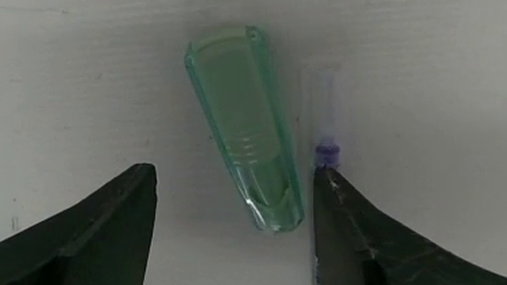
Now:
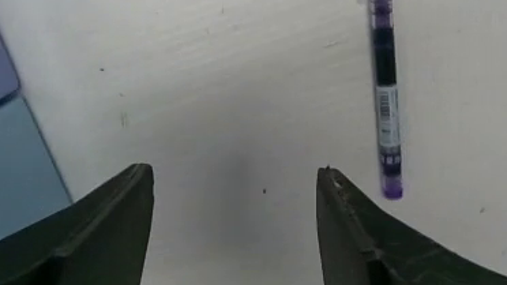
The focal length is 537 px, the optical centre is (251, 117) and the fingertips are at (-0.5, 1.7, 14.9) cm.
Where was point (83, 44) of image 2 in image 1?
out of view
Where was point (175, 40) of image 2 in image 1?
[83, 160]
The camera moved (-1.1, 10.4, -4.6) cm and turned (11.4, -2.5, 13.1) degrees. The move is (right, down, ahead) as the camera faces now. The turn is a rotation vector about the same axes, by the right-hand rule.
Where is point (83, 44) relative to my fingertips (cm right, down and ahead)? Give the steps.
Match in image 1: out of view, so can't triangulate
Depth ≈ 24.3 cm
Right of the camera = (x - centre x) × depth / focal length = (83 - 251) × 24.3 / 537 = -7.6 cm
Down from the camera = (y - centre y) × depth / focal length = (44 - 117) × 24.3 / 537 = -3.3 cm
Offset = (right, down, depth) - fingertips = (-7.6, -3.3, 24.3) - (-0.5, 1.7, 14.9) = (-7.1, -5.0, 9.4) cm
Would closing now pinch that exact spot? no
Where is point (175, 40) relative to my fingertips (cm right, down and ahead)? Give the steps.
Match in image 1: (83, 160)
Lens distortion: small
Without the rotation = (83, 160) rotated by (-11.4, 2.5, -13.1) degrees = (128, 305)
Parallax in y = 305 - 40 = 265 px
Pixels from centre = 305 - 117 = 188 px
Depth = (focal length × move down - pixels from centre × move ahead) / parallax = (537 × 10.4 - 188 × (-4.6)) / 265 = (5584.8 - (-864.8)) / 265 = 6449.6 / 265 = 24.3 cm
Right of the camera = (x - centre x) × depth / focal length = (175 - 251) × 24.3 / 537 = -3.4 cm
Down from the camera = (y - centre y) × depth / focal length = (40 - 117) × 24.3 / 537 = -3.5 cm
Offset = (right, down, depth) - fingertips = (-3.4, -3.5, 24.3) - (-0.5, 1.7, 14.9) = (-2.9, -5.2, 9.4) cm
Would closing now pinch that exact spot? no
